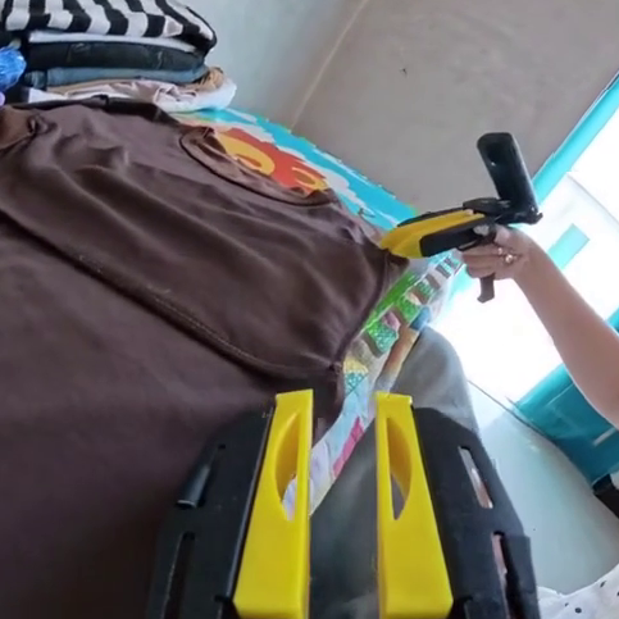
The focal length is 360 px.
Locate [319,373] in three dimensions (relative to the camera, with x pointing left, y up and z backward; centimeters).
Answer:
(-0.7, -4.6, -26.2)

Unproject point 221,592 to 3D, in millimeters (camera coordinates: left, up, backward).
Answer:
(19, -52, -54)

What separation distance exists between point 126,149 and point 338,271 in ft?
1.07

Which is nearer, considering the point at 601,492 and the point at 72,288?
the point at 72,288

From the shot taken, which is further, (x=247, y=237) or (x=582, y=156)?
(x=582, y=156)

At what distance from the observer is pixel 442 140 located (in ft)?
4.92

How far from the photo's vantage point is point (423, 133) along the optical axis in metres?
1.53

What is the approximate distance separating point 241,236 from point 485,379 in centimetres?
191.3

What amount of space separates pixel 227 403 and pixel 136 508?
3.41 inches

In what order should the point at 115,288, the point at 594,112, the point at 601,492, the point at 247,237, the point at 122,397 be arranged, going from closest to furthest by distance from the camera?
the point at 122,397 → the point at 115,288 → the point at 247,237 → the point at 594,112 → the point at 601,492

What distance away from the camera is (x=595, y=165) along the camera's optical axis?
132.2cm

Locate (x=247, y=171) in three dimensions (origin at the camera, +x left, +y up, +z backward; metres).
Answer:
(0.095, 0.211, -0.538)

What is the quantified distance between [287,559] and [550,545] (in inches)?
71.99

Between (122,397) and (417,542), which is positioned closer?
(417,542)

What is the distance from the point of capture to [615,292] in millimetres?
1424

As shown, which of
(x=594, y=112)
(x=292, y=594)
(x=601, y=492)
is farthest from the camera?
(x=601, y=492)

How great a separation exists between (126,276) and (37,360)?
9.2 cm

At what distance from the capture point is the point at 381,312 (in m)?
0.39

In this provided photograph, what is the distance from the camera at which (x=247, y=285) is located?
0.31 meters

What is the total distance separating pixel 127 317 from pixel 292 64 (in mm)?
1617

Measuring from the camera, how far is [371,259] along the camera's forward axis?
0.43 m

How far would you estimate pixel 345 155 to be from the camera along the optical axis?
170.9cm

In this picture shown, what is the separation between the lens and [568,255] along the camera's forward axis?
1.52 m
